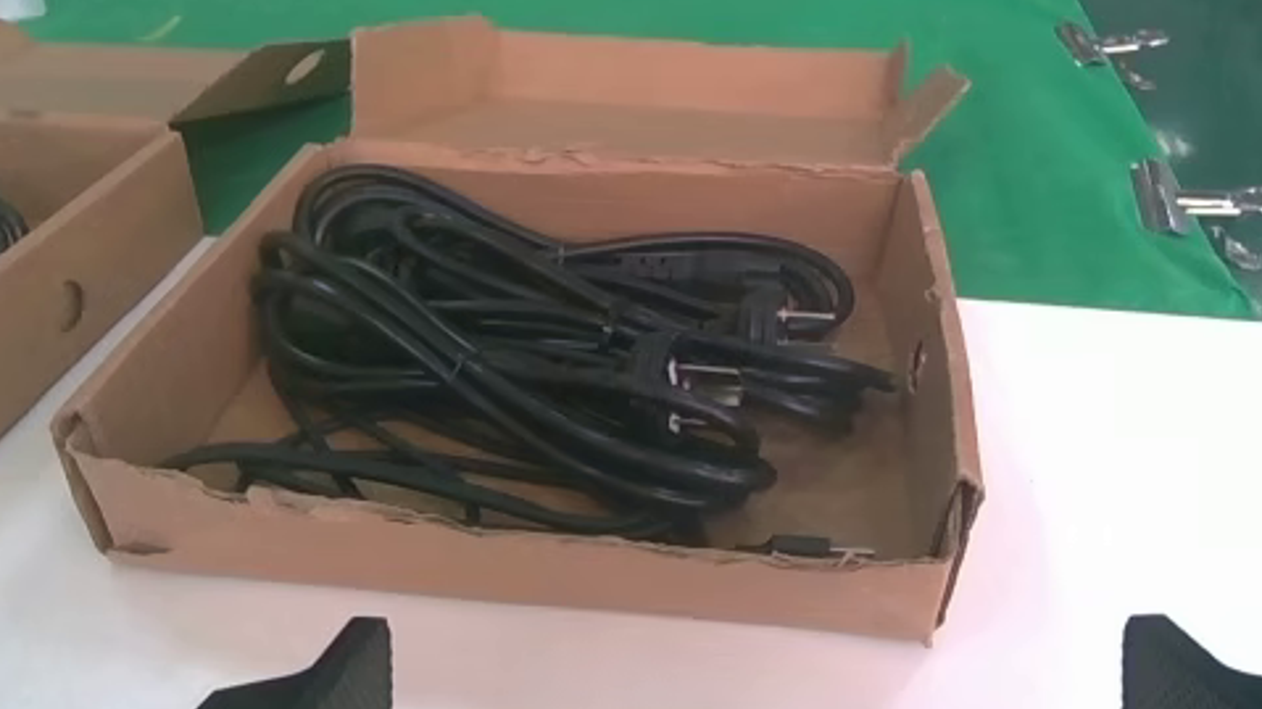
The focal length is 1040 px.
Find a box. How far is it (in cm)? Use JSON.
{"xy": [683, 172], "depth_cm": 40.9}
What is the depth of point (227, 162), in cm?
50.5
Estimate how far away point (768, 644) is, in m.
0.272
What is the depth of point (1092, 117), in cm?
57.3
